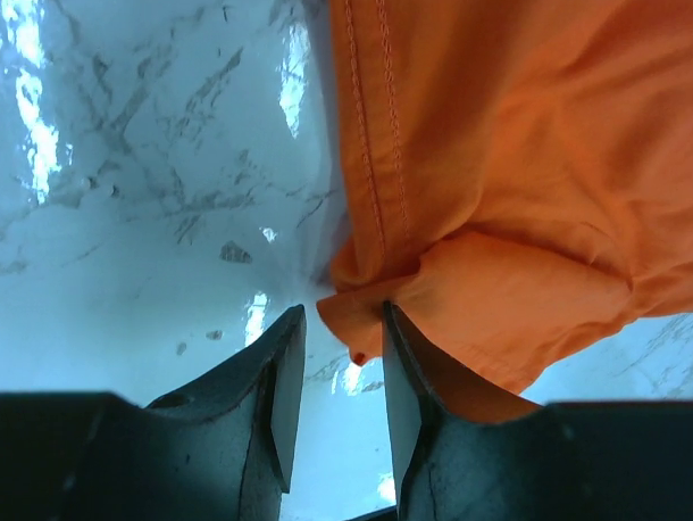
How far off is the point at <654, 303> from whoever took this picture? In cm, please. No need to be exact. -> 23 cm
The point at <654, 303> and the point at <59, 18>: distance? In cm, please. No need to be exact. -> 27 cm
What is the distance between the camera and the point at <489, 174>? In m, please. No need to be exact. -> 0.14 m
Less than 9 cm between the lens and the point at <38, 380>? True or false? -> False
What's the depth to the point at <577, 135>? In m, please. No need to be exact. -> 0.15 m
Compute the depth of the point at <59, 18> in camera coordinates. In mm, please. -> 87 mm
